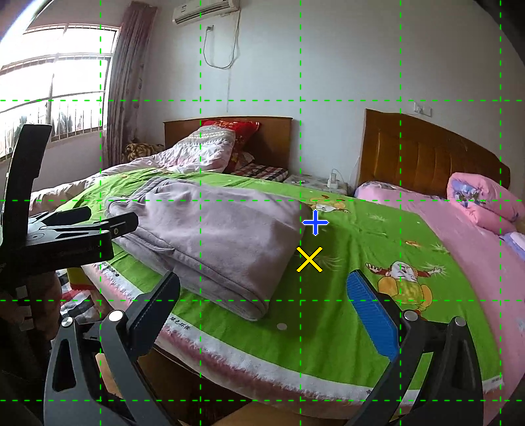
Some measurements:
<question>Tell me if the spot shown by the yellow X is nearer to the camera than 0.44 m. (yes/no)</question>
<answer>Yes</answer>
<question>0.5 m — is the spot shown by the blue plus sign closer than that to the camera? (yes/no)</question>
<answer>Yes</answer>
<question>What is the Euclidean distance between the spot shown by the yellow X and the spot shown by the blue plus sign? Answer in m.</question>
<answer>0.13 m</answer>
